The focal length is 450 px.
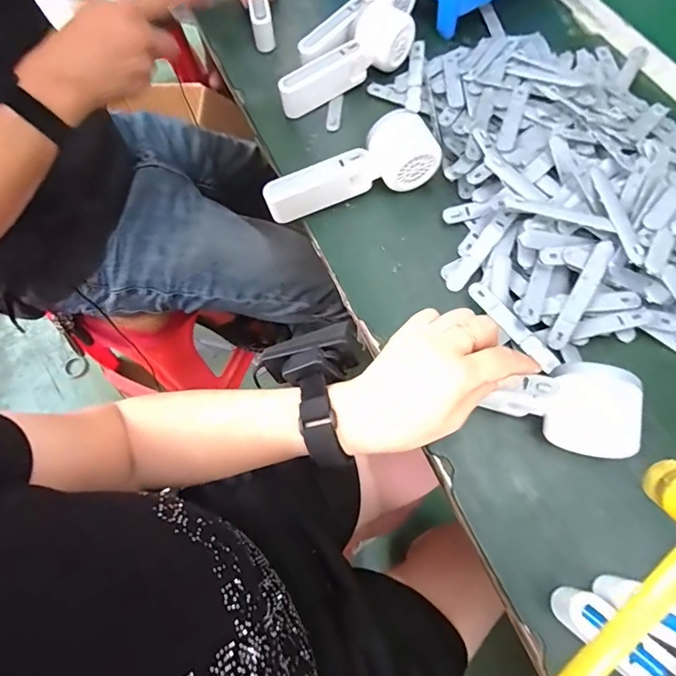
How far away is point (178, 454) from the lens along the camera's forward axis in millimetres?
335

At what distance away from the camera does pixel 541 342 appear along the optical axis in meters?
0.38

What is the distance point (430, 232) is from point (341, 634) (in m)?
0.42

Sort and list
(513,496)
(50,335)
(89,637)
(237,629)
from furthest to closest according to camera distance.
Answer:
(50,335), (513,496), (237,629), (89,637)

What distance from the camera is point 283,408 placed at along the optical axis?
0.33 meters

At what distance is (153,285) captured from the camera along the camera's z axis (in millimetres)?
616

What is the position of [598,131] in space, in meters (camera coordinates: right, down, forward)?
(0.235, -0.187, 0.411)

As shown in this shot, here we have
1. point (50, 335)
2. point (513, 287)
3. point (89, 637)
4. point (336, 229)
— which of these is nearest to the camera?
point (89, 637)

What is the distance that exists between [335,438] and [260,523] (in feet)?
0.68

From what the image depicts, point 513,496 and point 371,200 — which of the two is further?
point 371,200

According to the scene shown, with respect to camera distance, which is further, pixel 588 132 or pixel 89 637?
pixel 588 132

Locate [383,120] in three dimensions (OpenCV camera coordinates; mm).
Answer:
(43, -206, 423)

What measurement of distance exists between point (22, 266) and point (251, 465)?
1.442ft

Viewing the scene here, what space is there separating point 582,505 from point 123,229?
0.60m

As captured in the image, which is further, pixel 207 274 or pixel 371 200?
pixel 207 274

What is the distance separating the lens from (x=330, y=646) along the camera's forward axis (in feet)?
1.55

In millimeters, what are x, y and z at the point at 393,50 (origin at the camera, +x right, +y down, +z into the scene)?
(62, -321, 495)

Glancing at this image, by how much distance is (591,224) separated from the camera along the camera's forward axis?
378 millimetres

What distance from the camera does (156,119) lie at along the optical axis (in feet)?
2.46

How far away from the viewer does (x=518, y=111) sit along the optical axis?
1.459ft

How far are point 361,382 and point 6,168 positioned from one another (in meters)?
0.37

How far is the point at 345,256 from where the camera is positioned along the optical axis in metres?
0.43

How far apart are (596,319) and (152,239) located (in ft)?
1.72
